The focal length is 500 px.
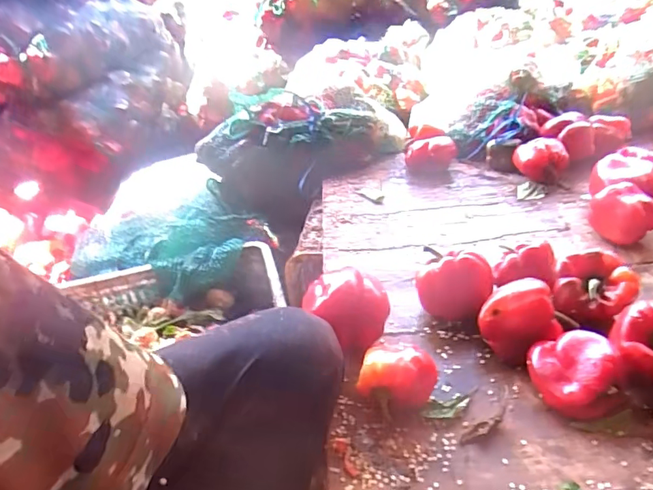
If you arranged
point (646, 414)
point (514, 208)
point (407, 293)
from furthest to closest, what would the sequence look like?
1. point (514, 208)
2. point (407, 293)
3. point (646, 414)

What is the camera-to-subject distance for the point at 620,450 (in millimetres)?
482

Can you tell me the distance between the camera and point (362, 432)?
536mm

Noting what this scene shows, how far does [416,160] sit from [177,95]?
61.77 inches

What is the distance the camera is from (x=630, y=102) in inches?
45.87

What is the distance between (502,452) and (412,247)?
37.1cm

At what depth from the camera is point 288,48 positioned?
5.005 feet

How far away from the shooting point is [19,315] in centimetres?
23.6

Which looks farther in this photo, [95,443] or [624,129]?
[624,129]

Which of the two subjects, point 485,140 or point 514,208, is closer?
point 514,208

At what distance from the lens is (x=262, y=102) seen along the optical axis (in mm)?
1152

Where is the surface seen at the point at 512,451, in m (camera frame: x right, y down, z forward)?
(0.189, 0.210, 0.497)

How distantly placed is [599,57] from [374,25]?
753 mm

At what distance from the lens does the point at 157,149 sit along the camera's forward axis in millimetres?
1725

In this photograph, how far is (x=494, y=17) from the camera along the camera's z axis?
1.41m

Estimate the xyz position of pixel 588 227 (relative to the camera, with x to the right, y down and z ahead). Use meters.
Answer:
(0.445, -0.030, 0.820)

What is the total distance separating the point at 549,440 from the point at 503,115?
0.77 meters

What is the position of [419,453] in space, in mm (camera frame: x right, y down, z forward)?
(95, 213, 507)

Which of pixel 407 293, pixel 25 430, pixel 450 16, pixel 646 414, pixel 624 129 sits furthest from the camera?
pixel 450 16

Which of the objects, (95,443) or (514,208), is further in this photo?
(514,208)

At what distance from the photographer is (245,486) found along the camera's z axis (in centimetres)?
86.4

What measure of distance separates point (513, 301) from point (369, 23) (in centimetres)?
137.7

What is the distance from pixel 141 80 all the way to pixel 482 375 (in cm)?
169.2
